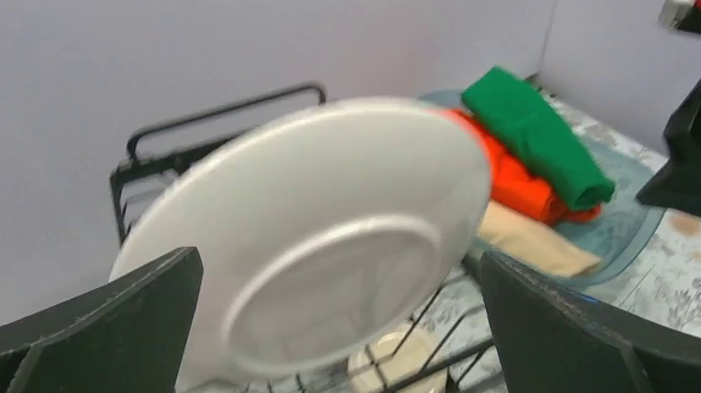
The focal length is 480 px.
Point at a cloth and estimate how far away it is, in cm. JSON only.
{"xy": [506, 105], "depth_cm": 64.8}
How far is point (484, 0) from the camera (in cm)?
72.4
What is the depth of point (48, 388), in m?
0.074
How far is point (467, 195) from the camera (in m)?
0.233
